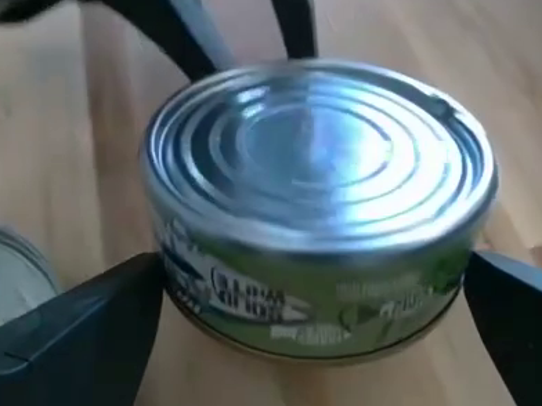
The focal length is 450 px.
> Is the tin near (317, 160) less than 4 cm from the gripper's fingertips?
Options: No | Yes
Yes
